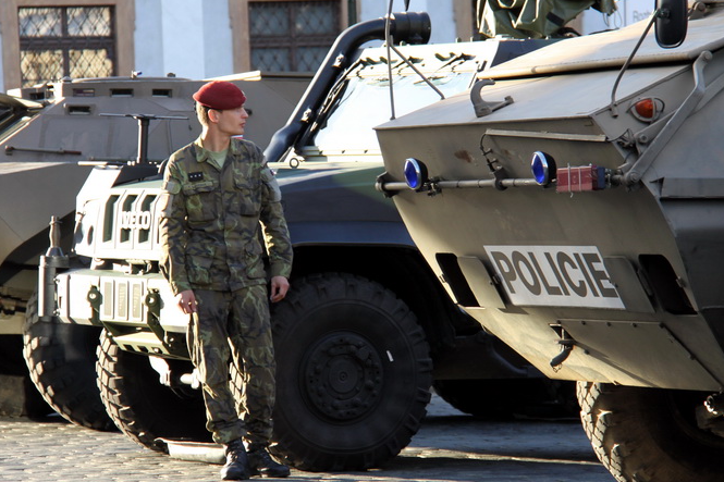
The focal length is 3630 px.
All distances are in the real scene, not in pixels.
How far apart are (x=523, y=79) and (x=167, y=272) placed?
105 inches

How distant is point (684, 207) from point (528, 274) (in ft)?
5.12

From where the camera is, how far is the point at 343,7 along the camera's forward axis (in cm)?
5440

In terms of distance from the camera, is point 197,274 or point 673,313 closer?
point 673,313

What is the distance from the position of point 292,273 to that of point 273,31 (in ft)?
125

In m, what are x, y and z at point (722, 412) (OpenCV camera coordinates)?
(1.24, 0.59, 12.48)

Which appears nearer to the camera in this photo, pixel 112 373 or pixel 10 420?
pixel 112 373

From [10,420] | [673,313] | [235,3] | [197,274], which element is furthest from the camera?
[235,3]

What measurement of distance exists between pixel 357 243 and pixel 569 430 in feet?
16.0

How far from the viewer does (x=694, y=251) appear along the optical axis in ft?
36.7

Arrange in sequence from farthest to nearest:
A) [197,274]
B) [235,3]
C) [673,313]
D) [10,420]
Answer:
[235,3], [10,420], [197,274], [673,313]

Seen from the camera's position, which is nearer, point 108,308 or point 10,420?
point 108,308

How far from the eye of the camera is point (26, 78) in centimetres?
5291

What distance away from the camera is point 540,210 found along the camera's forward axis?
39.7 feet

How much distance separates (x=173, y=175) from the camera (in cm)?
1550

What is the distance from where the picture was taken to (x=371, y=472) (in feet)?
53.1

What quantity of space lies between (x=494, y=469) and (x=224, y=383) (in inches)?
77.3

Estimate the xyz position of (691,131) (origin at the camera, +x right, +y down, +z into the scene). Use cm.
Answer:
(102, -34, 1120)

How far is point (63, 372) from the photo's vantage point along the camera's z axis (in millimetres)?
19494

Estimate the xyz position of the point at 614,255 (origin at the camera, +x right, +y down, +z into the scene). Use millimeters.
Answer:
(815, 46, 11723)

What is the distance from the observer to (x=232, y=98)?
15.7 m

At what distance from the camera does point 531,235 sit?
12323mm

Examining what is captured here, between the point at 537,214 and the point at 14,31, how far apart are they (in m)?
40.7
